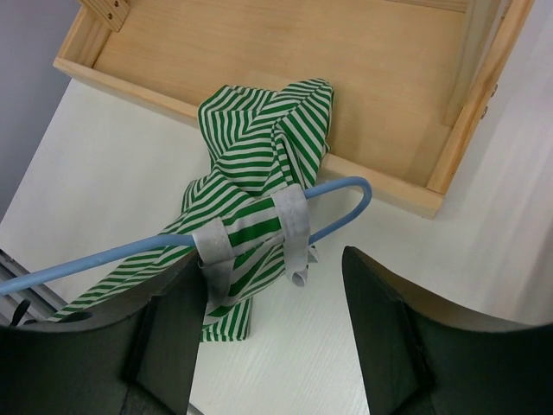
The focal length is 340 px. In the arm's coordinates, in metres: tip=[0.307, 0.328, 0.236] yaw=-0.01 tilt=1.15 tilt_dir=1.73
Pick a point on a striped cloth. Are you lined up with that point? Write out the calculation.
Striped cloth: at (263, 136)
Going straight down, the gripper lands at: (275, 255)
Offset right in the image ≈ -0.065 m
Offset up in the image ≈ 0.133 m
Image right, in the arm's axes = (cos(yaw), sin(yaw)) = (cos(-0.01), sin(-0.01)) = (1.000, -0.010)
Image up, in the arm's axes = (-sin(yaw), cos(yaw)) = (0.010, 1.000)
Move = offset right × image right + offset up × image up = -0.065 × (1.000, -0.010) + 0.133 × (0.010, 1.000) = (-0.064, 0.134) m
New position = tip + move = (0.307, 0.328) + (-0.064, 0.134) = (0.243, 0.462) m
Length of the move = √((-0.064)² + 0.134²) = 0.148 m
Lined up (within 0.02 m)? 0.148 ≥ 0.02, so no
